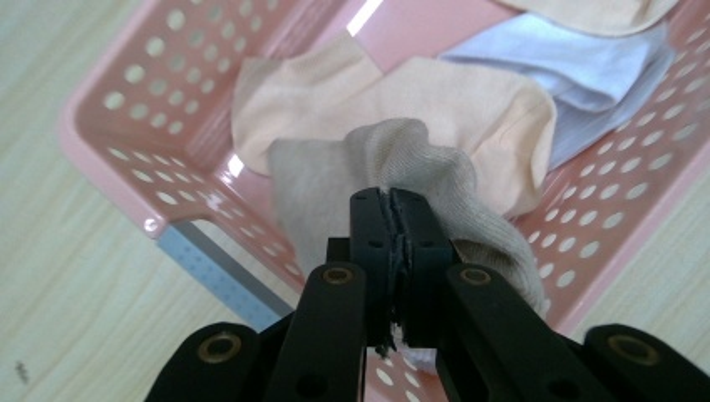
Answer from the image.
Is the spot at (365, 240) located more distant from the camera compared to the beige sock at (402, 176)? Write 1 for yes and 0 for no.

0

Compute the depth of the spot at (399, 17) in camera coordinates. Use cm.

22.1

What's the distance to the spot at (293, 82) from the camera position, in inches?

8.4

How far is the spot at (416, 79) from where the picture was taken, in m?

0.200

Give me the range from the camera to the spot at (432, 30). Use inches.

8.7

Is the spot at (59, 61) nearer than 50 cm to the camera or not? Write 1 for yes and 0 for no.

1

